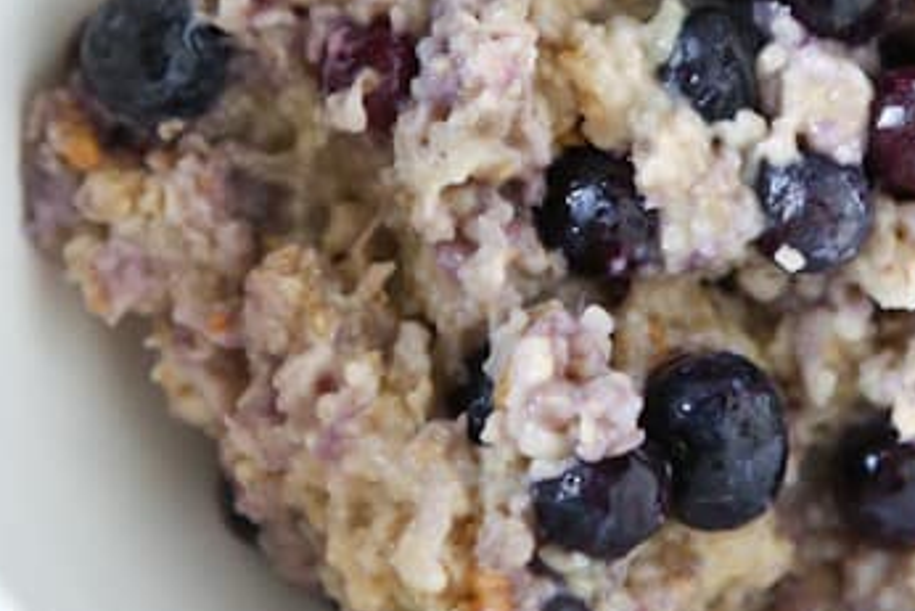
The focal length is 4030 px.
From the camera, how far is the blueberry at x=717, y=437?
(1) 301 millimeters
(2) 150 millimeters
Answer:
1
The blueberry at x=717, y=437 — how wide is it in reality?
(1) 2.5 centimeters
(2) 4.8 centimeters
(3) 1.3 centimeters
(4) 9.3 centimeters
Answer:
3
